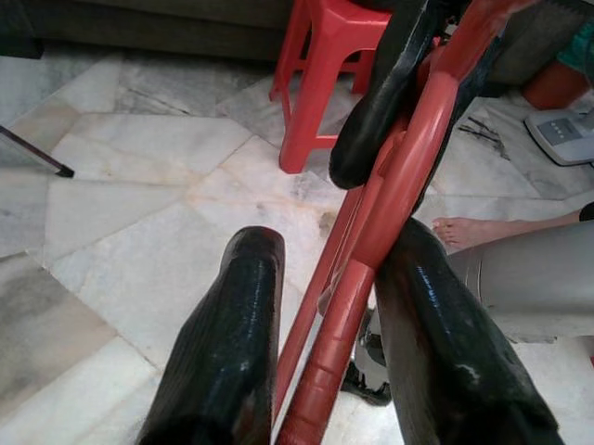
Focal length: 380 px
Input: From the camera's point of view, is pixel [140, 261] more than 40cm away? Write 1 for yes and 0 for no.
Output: 1
